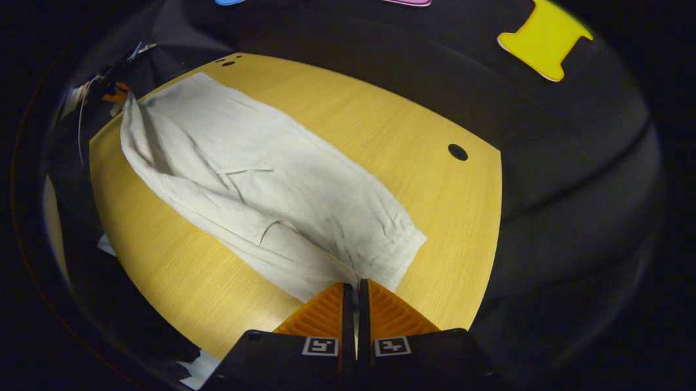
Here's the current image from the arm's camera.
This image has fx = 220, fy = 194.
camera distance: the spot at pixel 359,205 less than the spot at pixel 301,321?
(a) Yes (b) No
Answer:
b
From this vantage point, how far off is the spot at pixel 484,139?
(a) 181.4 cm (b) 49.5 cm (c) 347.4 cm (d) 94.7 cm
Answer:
b
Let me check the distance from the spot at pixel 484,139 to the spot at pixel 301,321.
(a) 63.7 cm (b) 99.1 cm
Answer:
a
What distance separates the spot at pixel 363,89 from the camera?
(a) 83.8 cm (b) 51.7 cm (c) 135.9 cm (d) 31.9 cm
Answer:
b
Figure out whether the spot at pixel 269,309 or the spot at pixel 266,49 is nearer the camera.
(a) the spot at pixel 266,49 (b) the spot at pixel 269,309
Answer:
b
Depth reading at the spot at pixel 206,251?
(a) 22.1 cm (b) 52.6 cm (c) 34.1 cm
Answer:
a
